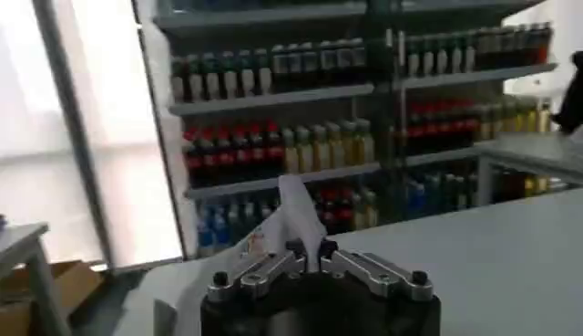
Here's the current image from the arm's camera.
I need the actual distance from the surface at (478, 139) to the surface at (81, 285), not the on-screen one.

2.29 metres.

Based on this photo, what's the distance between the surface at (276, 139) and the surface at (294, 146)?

0.09 metres.

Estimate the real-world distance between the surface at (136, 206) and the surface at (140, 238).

0.22 metres.

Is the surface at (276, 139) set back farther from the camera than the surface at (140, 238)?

Nope.

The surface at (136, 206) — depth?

1.91 metres.

